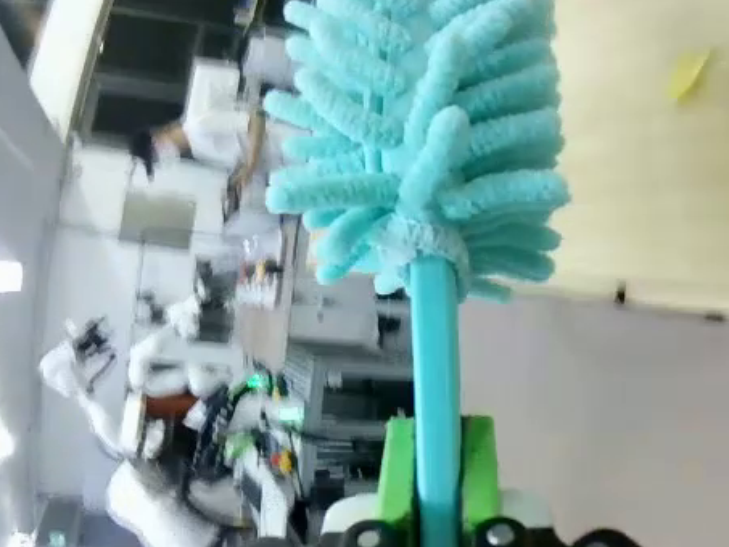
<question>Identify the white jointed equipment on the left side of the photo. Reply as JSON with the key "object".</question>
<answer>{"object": "robot arms"}</answer>
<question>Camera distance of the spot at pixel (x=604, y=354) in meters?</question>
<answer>Around 0.71m</answer>
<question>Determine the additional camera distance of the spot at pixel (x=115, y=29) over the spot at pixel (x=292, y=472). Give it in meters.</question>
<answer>Around 2.28m</answer>
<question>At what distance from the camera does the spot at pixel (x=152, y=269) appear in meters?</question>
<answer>Around 5.48m</answer>
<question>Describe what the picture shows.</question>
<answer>In a blurry, sideways view of a lab-like room, a gripper holds up a fluffy turquoise duster near a pale tabletop, with a person and white robot arms in the background.</answer>
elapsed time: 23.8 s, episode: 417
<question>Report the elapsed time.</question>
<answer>23.8 s</answer>
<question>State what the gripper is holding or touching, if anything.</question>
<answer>It is holding a turquoise duster by its handle.</answer>
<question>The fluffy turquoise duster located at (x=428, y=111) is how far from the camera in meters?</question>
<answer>Around 0.12m</answer>
